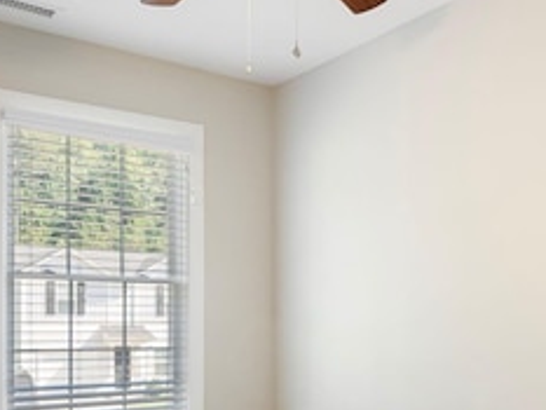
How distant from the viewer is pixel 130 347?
12.3 feet

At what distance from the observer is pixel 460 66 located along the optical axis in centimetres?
300

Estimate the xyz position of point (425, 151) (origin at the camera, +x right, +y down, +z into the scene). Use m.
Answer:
(0.69, -0.23, 3.14)

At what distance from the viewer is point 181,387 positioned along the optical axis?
3.85m

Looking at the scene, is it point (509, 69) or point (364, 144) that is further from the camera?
point (364, 144)

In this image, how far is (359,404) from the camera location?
132 inches

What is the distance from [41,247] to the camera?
3.56 metres

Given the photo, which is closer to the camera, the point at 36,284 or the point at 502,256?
the point at 502,256

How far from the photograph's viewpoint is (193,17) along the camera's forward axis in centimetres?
339

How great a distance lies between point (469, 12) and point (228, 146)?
164 cm

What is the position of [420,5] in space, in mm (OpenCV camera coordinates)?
(649, -838, 3136)

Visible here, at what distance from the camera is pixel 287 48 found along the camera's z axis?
372 centimetres

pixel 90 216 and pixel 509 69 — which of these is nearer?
pixel 509 69

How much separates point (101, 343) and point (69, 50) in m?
1.47

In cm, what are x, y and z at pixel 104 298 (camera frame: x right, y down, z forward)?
(-86, 50, 371)

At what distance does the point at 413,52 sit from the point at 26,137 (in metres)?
1.88

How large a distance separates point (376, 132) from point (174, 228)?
1.26 metres

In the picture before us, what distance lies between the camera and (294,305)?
3950 millimetres

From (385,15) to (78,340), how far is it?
217 cm

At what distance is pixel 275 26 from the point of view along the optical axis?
136 inches

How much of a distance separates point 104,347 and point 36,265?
1.76 ft
